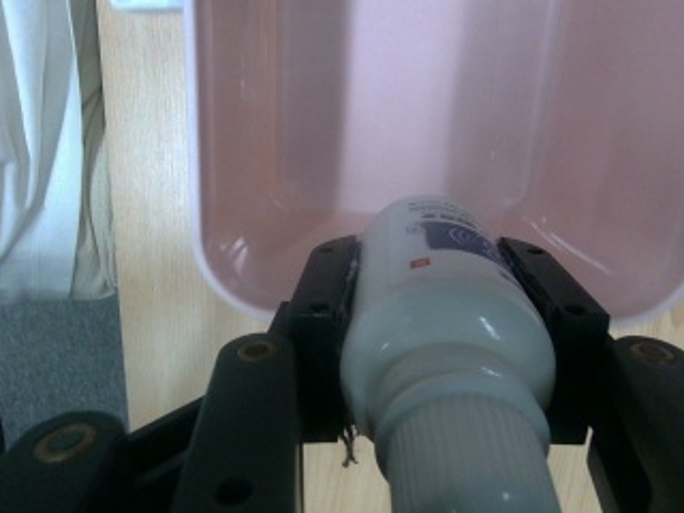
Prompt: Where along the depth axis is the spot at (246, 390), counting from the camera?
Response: 2.5 inches or so.

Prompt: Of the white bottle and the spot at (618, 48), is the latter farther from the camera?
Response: yep

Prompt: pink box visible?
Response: yep

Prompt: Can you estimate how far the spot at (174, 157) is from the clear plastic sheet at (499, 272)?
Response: The camera can't see the clear plastic sheet from here.

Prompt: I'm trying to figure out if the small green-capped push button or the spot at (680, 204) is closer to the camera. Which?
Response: No small green-capped push button in view, so I can't say.

